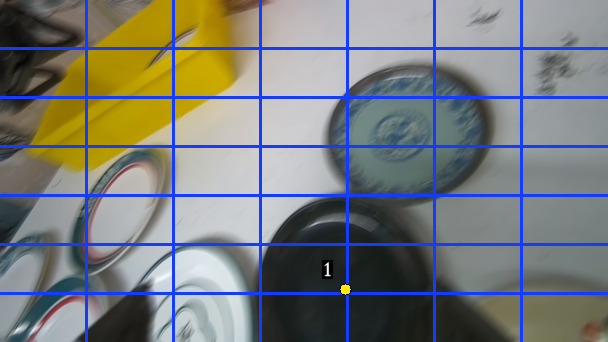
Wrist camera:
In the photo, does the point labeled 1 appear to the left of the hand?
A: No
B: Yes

A

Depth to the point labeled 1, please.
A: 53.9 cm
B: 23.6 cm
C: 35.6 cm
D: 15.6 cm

B

